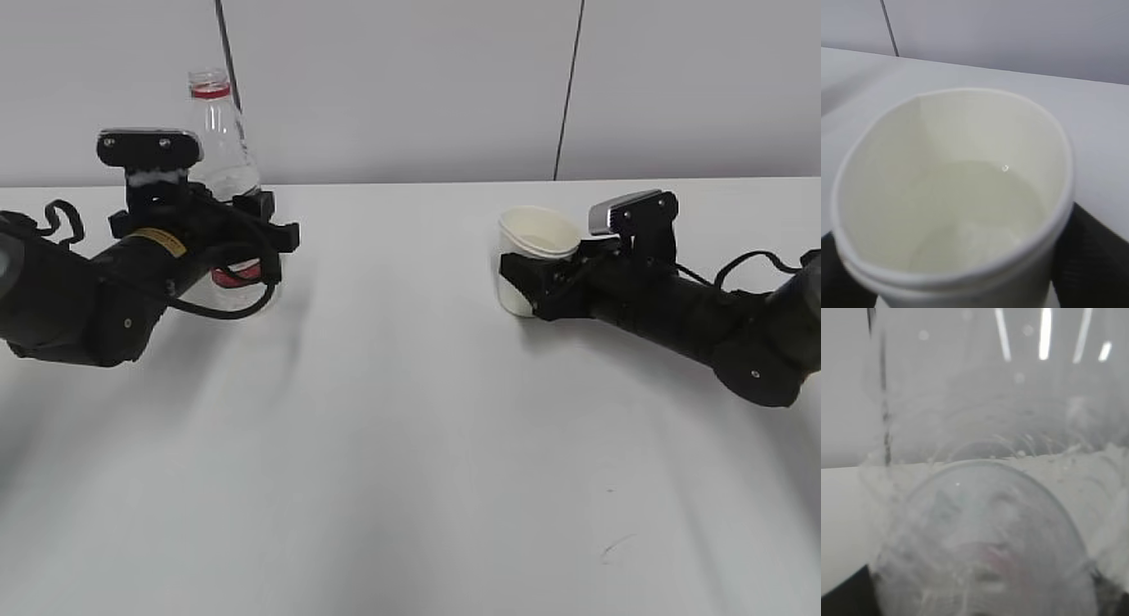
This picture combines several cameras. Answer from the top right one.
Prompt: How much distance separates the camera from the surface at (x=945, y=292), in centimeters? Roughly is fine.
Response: about 7 centimetres

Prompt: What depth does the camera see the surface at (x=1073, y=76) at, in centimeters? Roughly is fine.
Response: about 34 centimetres

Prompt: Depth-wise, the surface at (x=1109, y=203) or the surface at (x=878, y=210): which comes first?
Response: the surface at (x=878, y=210)

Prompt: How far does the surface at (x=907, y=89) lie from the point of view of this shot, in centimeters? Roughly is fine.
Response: about 36 centimetres

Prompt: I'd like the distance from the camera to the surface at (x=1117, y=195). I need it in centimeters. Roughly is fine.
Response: about 18 centimetres

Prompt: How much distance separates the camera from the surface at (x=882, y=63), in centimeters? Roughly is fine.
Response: about 44 centimetres

